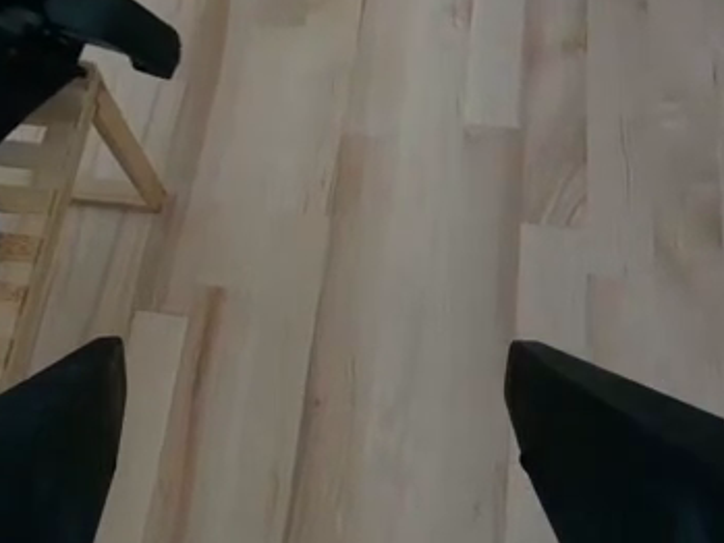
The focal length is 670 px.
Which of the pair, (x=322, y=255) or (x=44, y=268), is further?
(x=322, y=255)

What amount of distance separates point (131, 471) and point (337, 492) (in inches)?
5.60

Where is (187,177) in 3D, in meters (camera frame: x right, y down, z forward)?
(-0.141, -0.076, 0.527)

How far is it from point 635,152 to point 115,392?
1.703 ft

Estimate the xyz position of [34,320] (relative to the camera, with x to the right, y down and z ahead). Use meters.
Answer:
(-0.170, 0.025, 0.328)

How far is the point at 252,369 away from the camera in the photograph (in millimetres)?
478

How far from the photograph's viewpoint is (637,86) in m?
0.561

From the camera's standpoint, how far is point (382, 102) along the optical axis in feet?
1.813

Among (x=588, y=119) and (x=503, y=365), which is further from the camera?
(x=588, y=119)

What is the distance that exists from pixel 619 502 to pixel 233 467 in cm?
40.3

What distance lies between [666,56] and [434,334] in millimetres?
300

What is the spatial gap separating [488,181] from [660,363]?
17.5cm

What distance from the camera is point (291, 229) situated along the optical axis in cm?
51.5

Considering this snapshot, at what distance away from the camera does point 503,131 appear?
546 mm

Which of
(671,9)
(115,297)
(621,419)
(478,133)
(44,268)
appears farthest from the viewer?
(671,9)

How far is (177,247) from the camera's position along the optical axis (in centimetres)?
50.7

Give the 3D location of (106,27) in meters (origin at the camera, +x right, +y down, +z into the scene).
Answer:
(-0.101, -0.096, 0.252)

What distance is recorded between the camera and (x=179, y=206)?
0.518m

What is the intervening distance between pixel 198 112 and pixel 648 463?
52.1cm

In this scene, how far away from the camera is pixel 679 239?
51.9 cm

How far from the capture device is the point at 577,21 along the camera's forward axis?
0.582 meters

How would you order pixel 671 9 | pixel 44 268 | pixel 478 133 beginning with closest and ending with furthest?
pixel 44 268, pixel 478 133, pixel 671 9

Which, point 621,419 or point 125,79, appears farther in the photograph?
point 125,79
